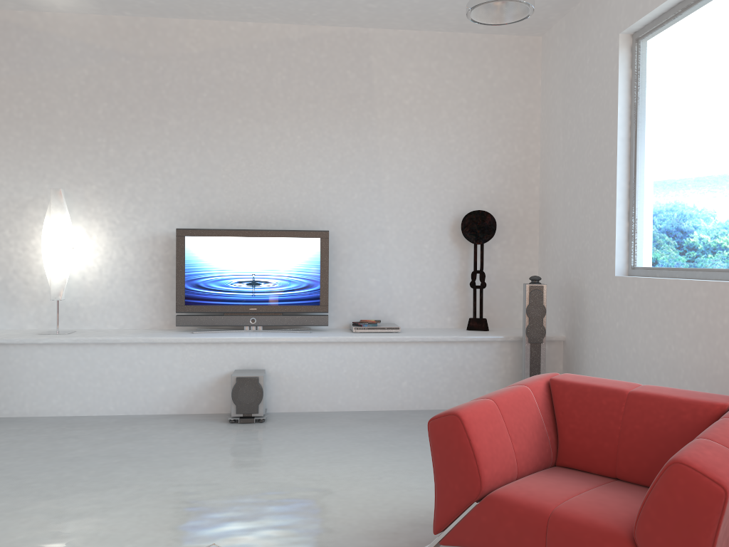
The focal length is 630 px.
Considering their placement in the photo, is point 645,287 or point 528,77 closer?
point 645,287

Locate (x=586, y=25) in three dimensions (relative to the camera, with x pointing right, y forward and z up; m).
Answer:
(1.84, 5.22, 2.04)

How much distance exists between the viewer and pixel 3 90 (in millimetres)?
5637

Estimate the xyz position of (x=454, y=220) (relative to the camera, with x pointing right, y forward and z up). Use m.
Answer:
(0.87, 6.12, 0.51)

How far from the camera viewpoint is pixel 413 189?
19.9 ft

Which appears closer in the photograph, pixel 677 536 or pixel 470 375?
pixel 677 536

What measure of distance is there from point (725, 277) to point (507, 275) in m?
2.61

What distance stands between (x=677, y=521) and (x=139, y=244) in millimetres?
4991

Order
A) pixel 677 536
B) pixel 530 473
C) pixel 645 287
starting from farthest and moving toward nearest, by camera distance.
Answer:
pixel 645 287, pixel 530 473, pixel 677 536

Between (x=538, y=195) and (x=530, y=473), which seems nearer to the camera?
(x=530, y=473)

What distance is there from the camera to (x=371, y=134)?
19.7ft

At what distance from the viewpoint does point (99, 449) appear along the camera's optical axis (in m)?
4.28

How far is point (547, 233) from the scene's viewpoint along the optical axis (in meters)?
5.99

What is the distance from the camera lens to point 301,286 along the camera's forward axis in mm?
5728

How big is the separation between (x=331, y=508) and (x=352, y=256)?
3050 millimetres

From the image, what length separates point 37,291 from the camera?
5707 millimetres

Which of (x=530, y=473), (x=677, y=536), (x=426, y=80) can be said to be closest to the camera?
(x=677, y=536)

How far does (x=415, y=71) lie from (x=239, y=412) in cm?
353

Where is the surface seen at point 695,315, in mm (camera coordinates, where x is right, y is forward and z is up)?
(1981, 3782, -254)

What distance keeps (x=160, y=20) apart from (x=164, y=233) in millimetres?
1950

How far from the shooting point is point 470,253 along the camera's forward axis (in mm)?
6142

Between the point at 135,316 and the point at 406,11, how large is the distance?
12.1ft

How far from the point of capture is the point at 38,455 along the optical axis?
13.6ft
